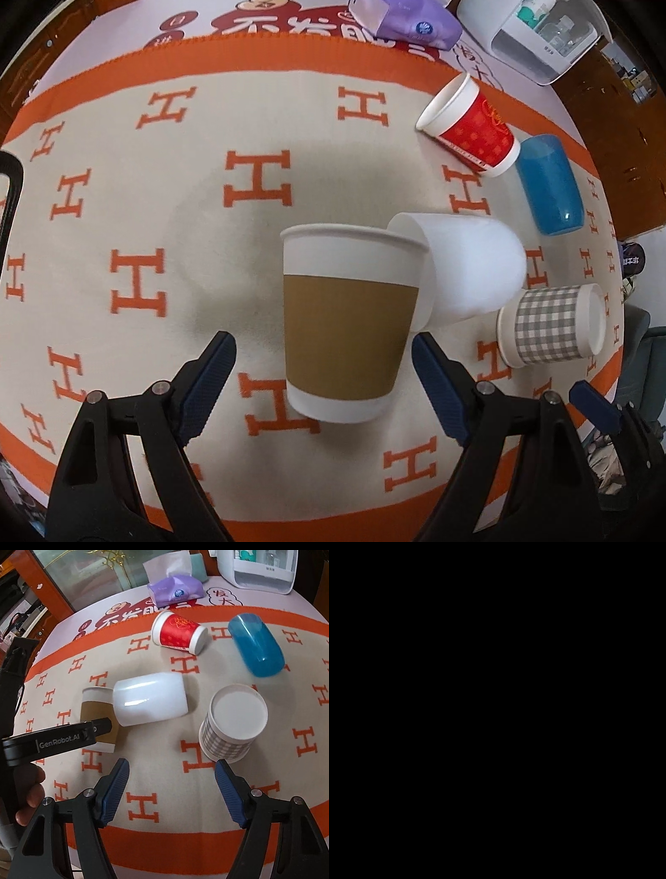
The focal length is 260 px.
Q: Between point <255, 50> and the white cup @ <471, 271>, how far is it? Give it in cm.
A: 28.0
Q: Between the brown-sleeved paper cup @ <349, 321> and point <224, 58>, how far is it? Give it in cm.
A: 26.8
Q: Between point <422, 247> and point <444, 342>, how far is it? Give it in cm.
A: 10.0
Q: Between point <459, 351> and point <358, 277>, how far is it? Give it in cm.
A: 13.2
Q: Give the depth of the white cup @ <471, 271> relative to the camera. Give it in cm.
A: 12.6
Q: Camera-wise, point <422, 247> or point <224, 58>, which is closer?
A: point <422, 247>
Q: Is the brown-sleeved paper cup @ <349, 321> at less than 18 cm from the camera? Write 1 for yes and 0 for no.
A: 1
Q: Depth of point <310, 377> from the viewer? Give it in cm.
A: 10.6
